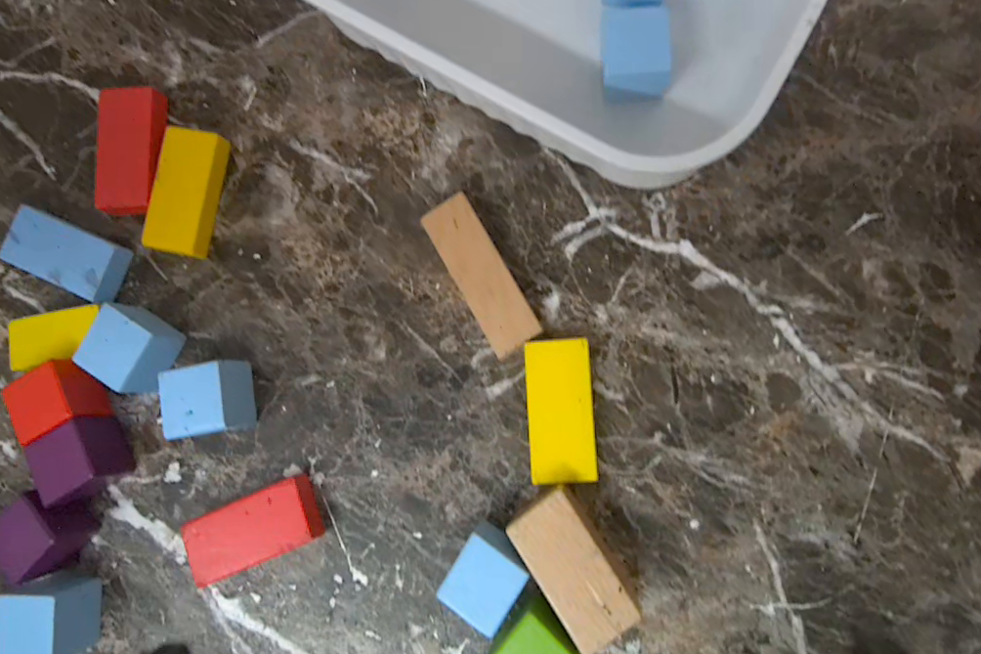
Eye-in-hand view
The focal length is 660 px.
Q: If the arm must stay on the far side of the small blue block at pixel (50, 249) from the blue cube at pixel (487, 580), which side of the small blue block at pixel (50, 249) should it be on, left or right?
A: left
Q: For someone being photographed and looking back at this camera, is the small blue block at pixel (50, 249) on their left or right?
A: right
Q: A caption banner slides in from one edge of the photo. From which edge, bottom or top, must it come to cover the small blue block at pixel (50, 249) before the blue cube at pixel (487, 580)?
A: top
